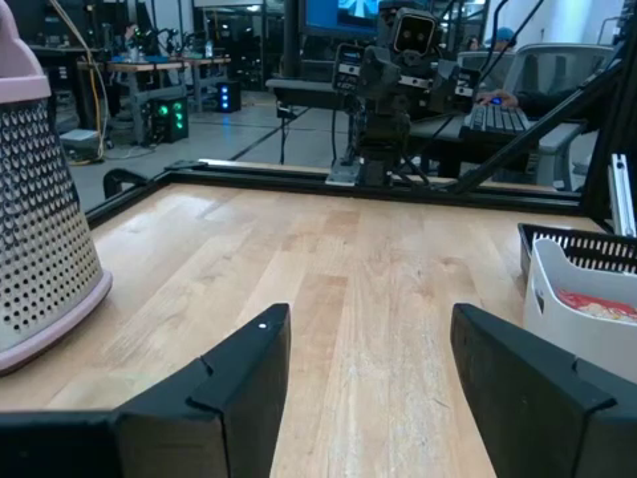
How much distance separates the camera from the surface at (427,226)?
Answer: Approx. 63.0 centimeters.
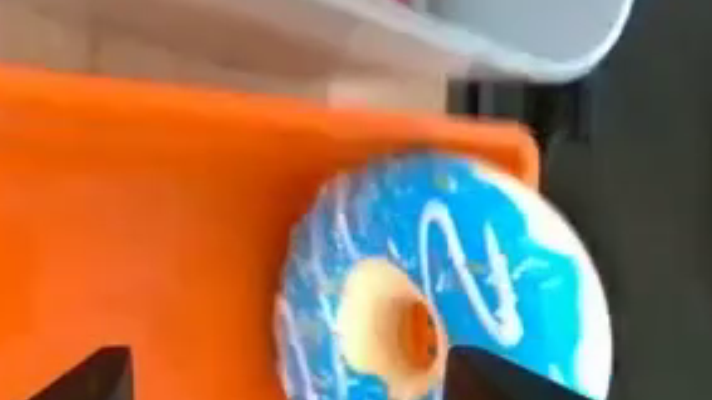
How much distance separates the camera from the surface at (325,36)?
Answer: Approx. 16.0 centimeters.
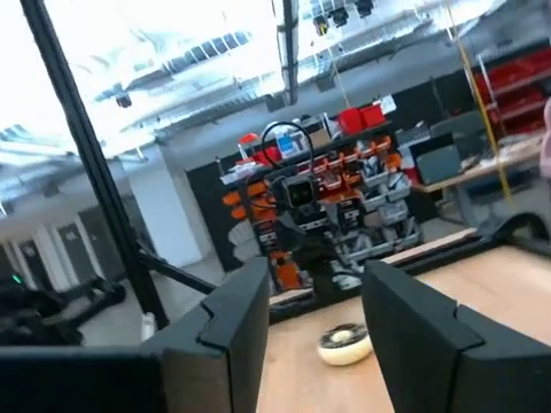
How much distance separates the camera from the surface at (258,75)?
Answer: Approx. 476.0 centimeters.
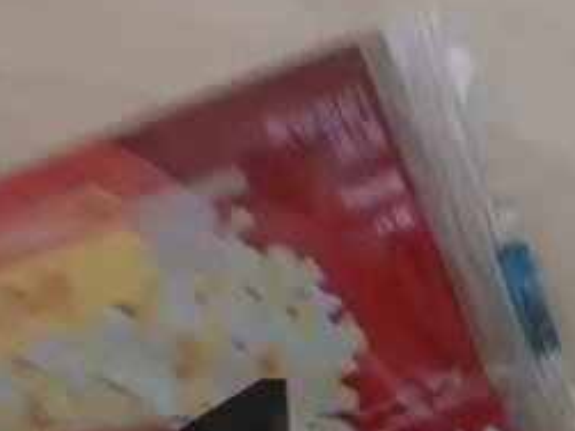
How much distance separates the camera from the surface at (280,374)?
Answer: Approx. 12.5 centimeters.
